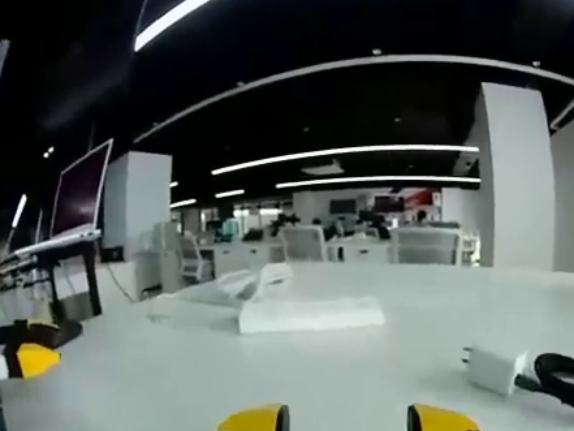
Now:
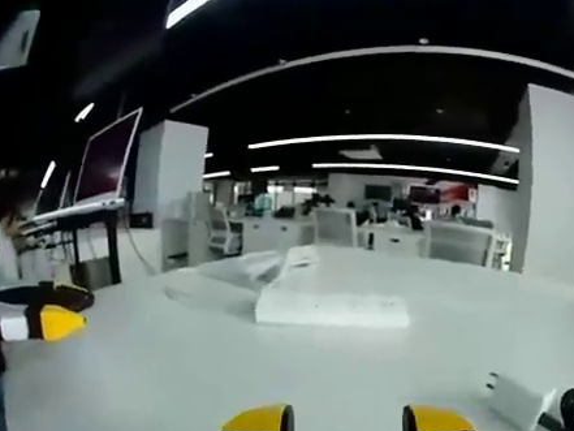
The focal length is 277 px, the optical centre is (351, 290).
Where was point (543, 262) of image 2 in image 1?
[513, 255]
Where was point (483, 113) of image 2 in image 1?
[440, 117]
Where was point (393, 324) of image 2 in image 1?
[369, 323]
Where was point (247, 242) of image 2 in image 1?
[219, 268]
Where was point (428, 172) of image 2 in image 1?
[391, 181]
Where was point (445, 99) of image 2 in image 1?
[402, 107]
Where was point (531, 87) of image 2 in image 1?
[485, 86]
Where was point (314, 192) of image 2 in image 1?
[280, 212]
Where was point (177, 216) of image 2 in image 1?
[147, 248]
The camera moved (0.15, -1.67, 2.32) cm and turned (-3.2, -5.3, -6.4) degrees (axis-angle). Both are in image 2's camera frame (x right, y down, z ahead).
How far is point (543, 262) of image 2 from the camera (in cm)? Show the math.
In image 1: (513, 255)
Lens distortion: too large to triangulate
Depth ≈ 217.5 cm
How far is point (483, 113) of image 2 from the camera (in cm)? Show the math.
In image 1: (440, 117)
Lens distortion: too large to triangulate
Depth ≈ 290.8 cm
